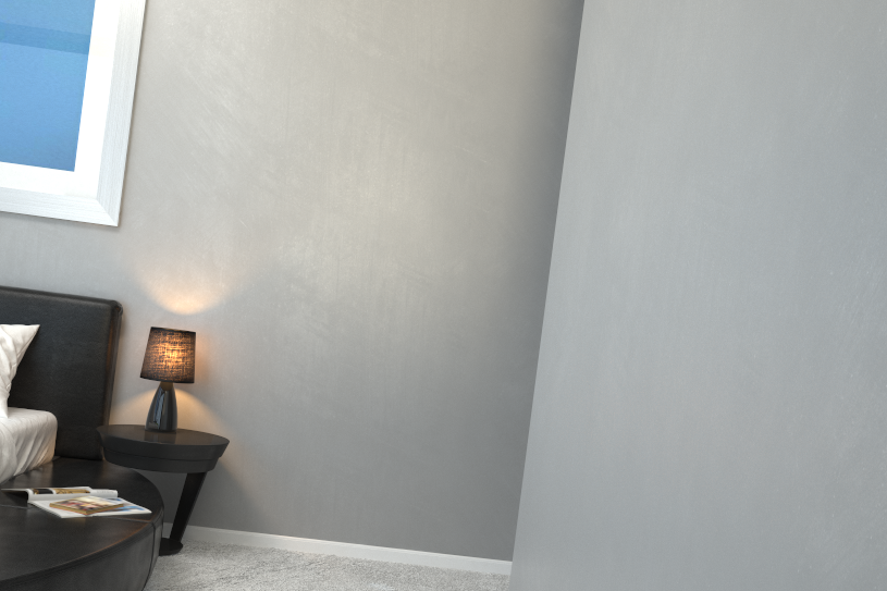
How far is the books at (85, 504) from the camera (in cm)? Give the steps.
Endpoints: (2, 490), (150, 513)
Actual size ≈ 47.1 cm
Size in pixels = sqrt((150 - 2)^2 + (513 - 490)^2) = 150 px
Focal length ≈ 970 px
Depth = focal length * actual size / size in pixels = 970 * 47.1 / 150 = 304.6 cm
